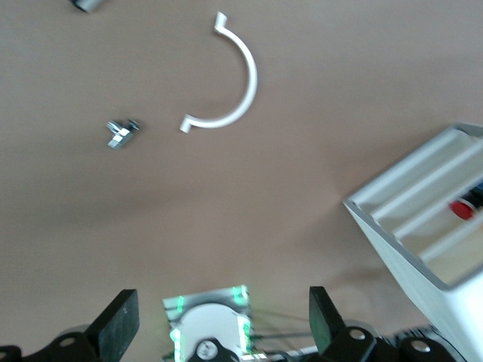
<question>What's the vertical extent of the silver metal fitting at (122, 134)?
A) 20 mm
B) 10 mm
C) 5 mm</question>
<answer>A) 20 mm</answer>
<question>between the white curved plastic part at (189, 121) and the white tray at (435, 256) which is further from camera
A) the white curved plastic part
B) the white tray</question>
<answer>A) the white curved plastic part</answer>
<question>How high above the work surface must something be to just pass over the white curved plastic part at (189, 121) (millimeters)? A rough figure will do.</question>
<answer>19 mm</answer>
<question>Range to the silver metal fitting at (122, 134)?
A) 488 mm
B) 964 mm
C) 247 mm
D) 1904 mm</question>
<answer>A) 488 mm</answer>
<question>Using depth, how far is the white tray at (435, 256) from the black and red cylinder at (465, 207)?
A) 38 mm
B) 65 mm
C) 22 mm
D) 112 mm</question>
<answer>D) 112 mm</answer>
